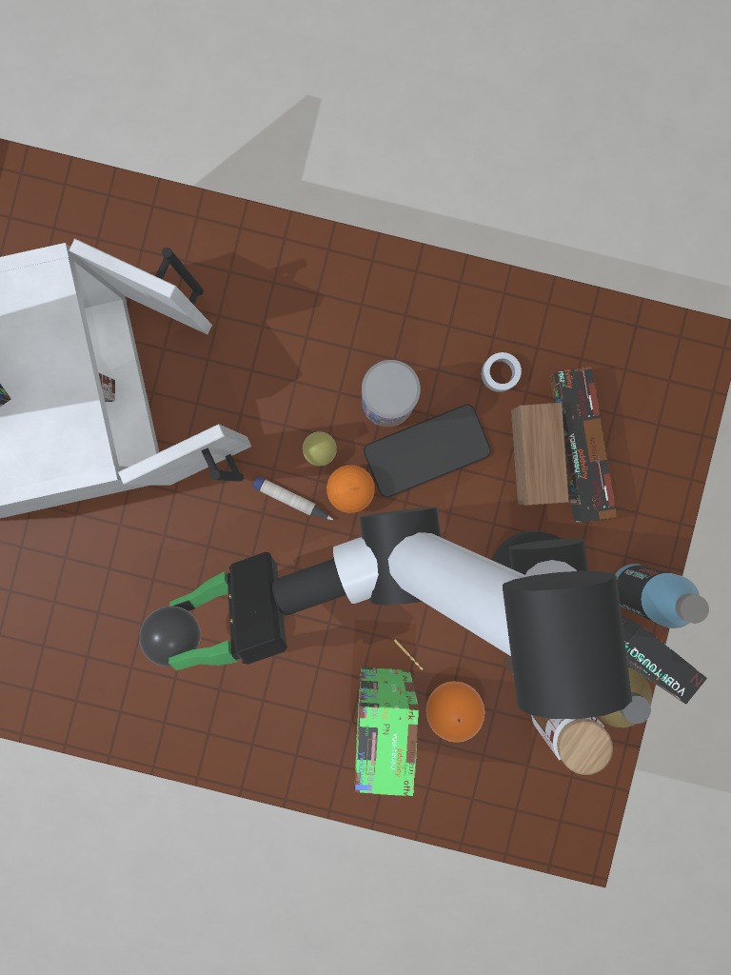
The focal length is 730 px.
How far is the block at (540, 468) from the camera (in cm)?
87.9
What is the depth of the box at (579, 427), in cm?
89.8
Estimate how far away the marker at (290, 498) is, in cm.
91.5
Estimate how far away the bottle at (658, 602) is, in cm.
80.2
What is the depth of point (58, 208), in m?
0.932
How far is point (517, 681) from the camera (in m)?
0.556
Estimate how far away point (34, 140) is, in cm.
153.8
